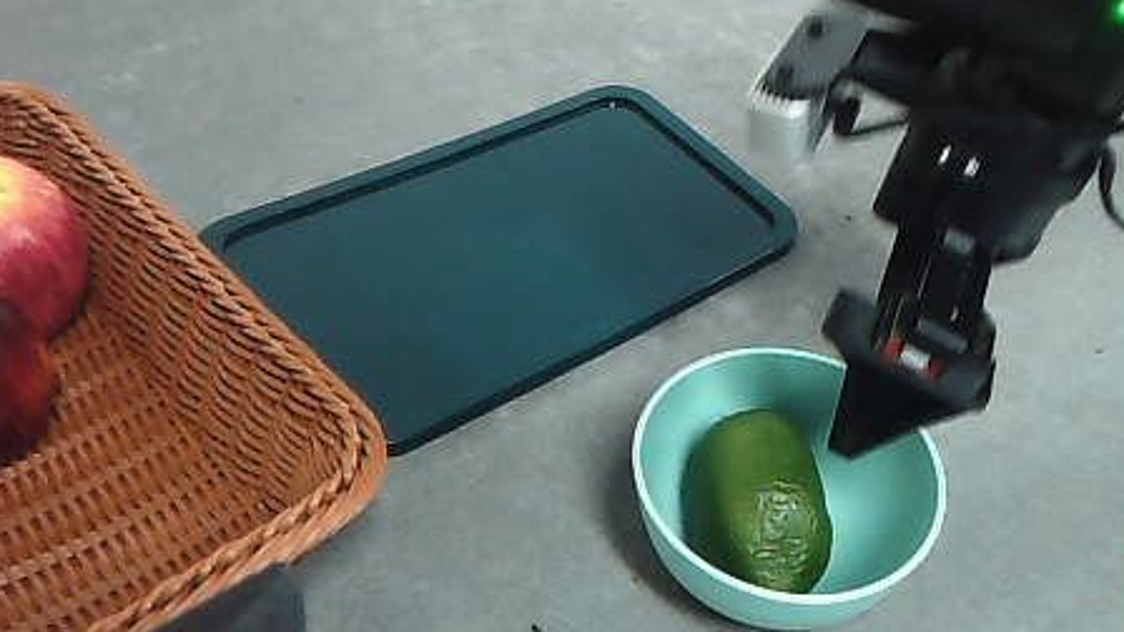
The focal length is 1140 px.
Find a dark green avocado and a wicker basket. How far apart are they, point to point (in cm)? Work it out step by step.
Dark green avocado: at (761, 497), depth ≈ 42.7 cm
Wicker basket: at (186, 440), depth ≈ 45.0 cm
Offset in the image plane ≈ 22.6 cm
Depth offset = 45.0 - 42.7 = 2.3 cm
Total distance = sqrt(offset in the image plane^2 + depth offset^2) = sqrt(22.6^2 + 2.3^2) = 22.7 cm
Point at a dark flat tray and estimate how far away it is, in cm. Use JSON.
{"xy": [498, 252], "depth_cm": 56.6}
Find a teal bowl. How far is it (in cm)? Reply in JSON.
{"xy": [917, 510], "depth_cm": 44.0}
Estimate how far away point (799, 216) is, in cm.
62.6
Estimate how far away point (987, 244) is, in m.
0.41
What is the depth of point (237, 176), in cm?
58.1
